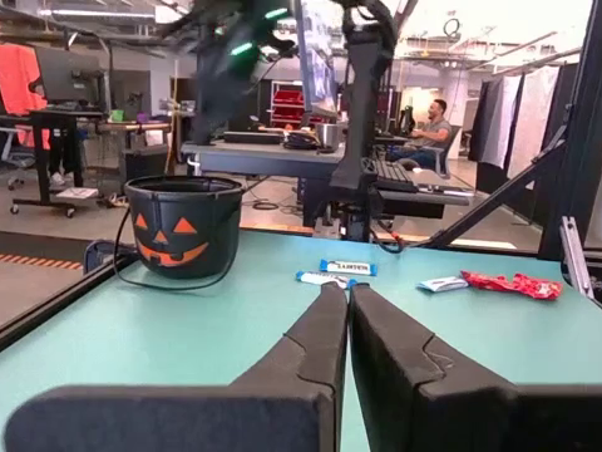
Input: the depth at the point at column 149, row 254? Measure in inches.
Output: 23.2 inches.
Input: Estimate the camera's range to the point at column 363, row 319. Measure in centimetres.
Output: 8.5 centimetres.
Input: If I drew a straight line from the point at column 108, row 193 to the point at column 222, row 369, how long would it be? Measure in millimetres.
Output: 4485 millimetres.
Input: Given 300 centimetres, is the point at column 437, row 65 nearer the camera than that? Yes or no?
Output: No.
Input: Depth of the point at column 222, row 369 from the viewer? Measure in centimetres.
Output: 40.3 centimetres.
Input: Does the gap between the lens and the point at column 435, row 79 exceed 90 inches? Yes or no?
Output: Yes.
